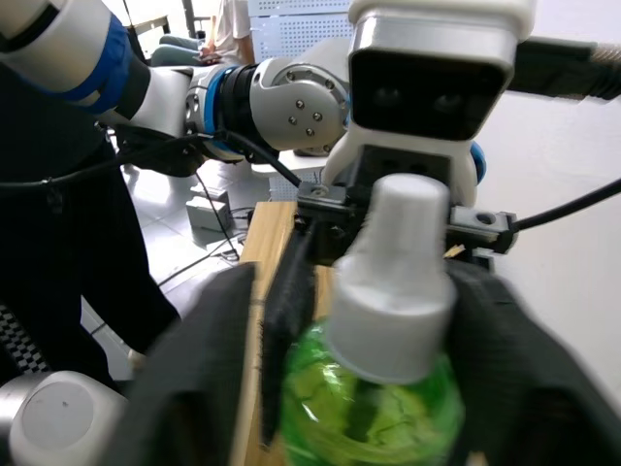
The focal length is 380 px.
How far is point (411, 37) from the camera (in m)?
0.10
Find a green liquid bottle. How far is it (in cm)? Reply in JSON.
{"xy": [372, 393], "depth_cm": 8.9}
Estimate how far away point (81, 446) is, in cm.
32.1
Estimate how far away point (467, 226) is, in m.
0.12
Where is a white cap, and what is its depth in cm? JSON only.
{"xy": [395, 295], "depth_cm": 7.9}
